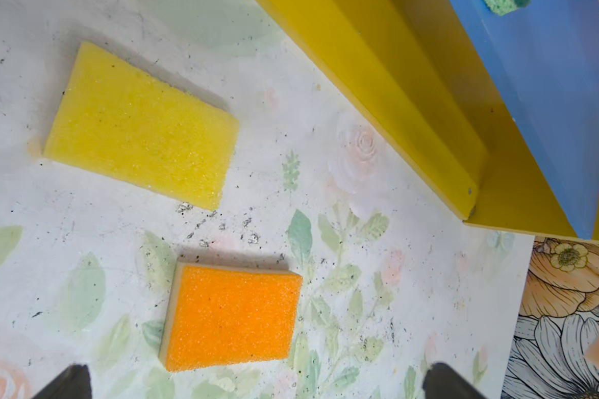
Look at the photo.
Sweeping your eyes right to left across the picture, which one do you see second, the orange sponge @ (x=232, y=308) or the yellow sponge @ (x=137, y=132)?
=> The yellow sponge.
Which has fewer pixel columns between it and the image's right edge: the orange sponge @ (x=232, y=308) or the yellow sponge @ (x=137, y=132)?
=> The orange sponge.
